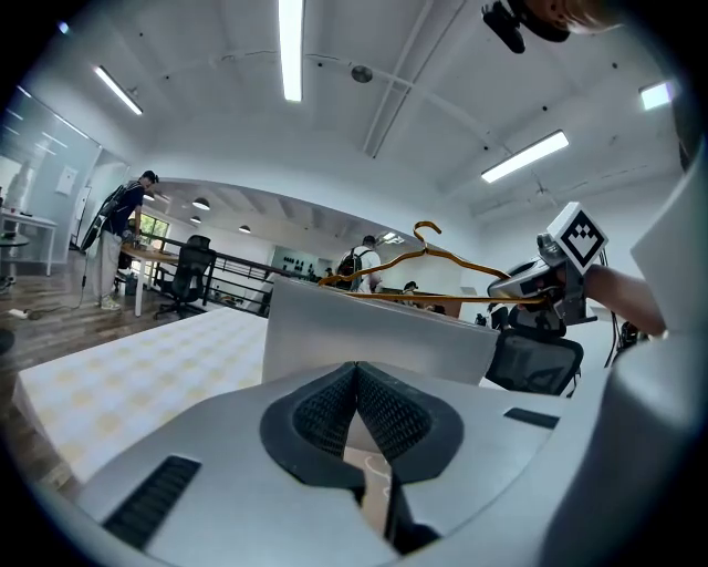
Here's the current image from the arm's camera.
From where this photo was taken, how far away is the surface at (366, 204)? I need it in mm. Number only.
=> 3078
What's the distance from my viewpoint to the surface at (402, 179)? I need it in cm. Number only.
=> 316.4
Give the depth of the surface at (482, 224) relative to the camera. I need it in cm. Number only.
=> 356.5
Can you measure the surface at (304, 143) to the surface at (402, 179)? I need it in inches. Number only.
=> 84.7
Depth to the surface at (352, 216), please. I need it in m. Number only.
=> 3.094
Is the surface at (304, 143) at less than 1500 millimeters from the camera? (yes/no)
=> No
